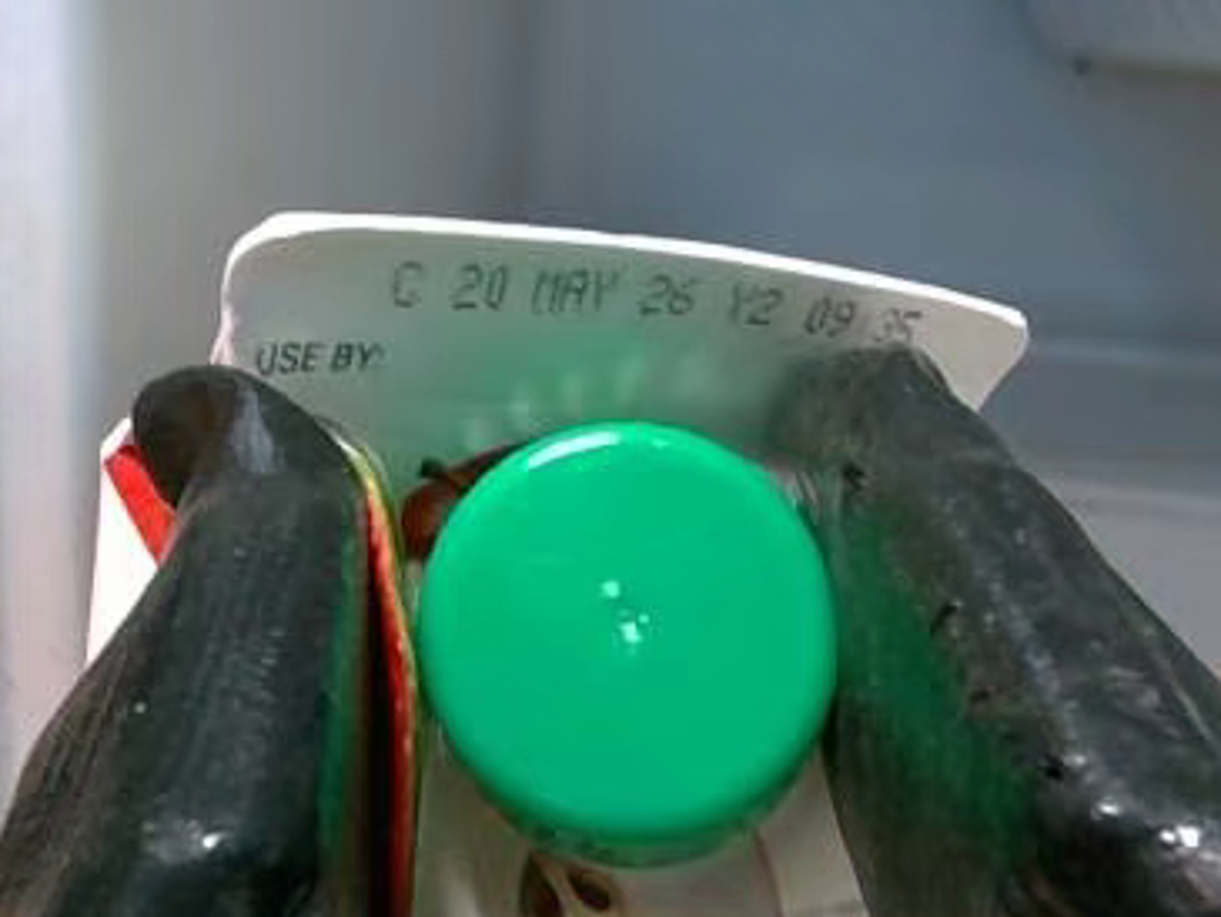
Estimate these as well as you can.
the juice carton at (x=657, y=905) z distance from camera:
3.6 inches
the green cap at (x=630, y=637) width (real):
1.0 inches
